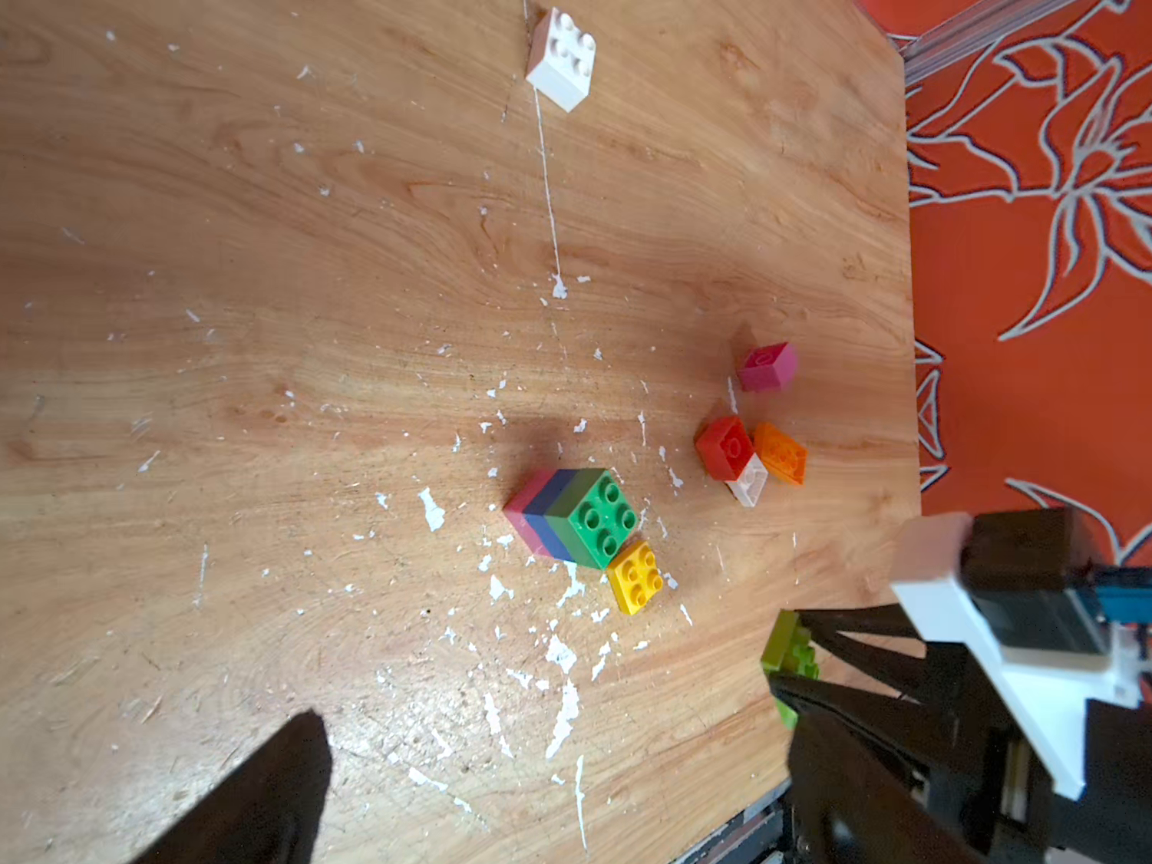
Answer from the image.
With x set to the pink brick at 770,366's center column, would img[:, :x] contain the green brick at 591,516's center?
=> yes
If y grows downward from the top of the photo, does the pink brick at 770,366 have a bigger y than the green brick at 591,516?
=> no
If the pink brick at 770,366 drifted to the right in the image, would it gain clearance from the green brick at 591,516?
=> yes
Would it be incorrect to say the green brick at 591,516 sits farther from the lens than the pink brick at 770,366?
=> yes
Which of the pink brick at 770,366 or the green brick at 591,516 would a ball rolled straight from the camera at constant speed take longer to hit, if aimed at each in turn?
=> the pink brick
